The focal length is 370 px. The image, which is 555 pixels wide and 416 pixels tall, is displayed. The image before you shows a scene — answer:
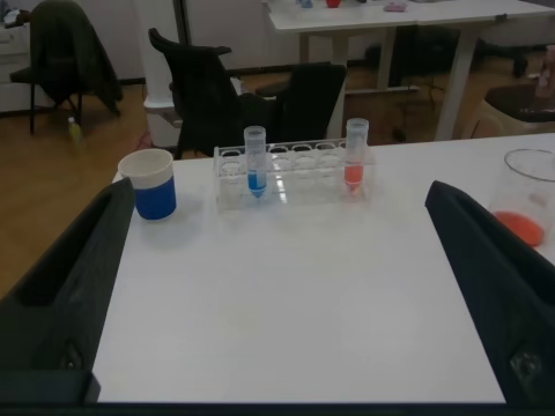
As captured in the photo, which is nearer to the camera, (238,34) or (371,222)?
(371,222)

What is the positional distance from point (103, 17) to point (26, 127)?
114.5 cm

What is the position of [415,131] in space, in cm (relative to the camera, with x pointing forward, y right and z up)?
(232.5, 83.5, 46.8)

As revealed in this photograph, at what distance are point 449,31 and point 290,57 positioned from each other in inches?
52.55

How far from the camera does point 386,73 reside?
2.78 metres

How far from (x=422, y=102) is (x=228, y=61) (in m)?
1.67

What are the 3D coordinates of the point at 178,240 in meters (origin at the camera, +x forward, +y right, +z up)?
(0.516, -0.139, -0.046)

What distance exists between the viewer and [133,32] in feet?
10.14

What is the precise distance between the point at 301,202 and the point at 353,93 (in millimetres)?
2458

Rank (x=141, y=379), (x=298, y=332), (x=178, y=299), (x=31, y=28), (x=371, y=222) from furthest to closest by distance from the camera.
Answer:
(x=31, y=28) > (x=371, y=222) > (x=178, y=299) > (x=298, y=332) > (x=141, y=379)

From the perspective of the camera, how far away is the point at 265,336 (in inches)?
15.67

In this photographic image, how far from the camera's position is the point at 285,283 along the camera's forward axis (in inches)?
17.96

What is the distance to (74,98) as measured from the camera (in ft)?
9.59

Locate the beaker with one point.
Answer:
(535, 198)

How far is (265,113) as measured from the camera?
1.38 meters

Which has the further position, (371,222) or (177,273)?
(371,222)

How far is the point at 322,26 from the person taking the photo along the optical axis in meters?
1.57

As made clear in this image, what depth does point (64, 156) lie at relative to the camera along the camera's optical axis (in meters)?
2.19
